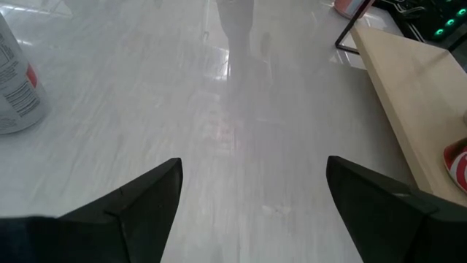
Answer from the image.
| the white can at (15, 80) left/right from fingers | 16 centimetres to the left |
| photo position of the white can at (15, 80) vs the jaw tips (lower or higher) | higher |
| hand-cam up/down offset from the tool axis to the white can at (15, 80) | 3 centimetres up |
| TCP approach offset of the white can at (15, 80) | 7 centimetres |
